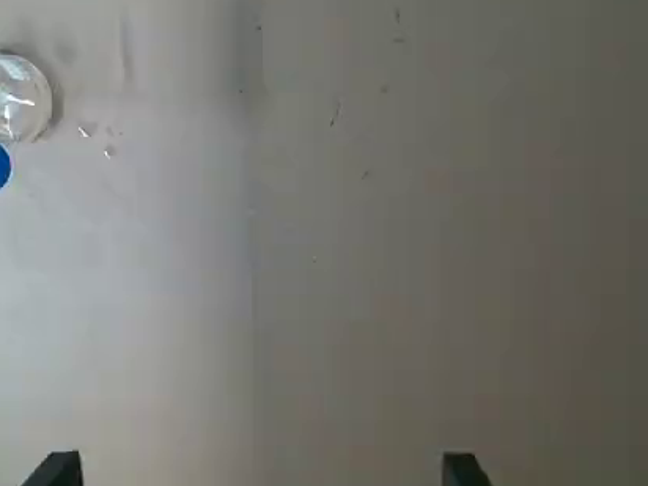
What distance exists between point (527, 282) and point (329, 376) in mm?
206

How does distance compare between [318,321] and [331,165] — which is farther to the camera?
[318,321]

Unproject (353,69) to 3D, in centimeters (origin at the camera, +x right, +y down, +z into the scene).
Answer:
(2.5, -14.9, 52.4)

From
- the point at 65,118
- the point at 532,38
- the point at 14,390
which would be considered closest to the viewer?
the point at 532,38

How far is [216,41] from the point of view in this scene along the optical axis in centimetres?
52.5

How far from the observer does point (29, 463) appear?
63.7cm

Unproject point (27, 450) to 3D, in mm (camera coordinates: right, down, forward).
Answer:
(-317, 222, 634)

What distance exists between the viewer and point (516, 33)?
1.678ft

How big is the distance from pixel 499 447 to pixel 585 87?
34.5 centimetres

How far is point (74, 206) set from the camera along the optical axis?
0.567m

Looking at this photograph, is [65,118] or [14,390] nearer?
[65,118]

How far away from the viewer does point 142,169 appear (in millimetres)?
555

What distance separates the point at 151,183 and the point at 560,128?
365mm

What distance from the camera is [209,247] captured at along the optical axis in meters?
0.569

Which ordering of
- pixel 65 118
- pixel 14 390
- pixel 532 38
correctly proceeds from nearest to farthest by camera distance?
pixel 532 38 → pixel 65 118 → pixel 14 390

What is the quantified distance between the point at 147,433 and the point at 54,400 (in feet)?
0.336

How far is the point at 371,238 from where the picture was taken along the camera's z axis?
1.832 feet

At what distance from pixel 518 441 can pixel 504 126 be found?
30.4 centimetres

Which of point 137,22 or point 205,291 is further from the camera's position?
point 205,291

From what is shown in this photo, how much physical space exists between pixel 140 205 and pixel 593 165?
0.406 m

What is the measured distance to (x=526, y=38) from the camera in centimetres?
51.2

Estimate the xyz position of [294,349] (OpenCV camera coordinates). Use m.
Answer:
(-0.028, 0.103, 0.589)

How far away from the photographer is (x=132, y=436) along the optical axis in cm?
62.2
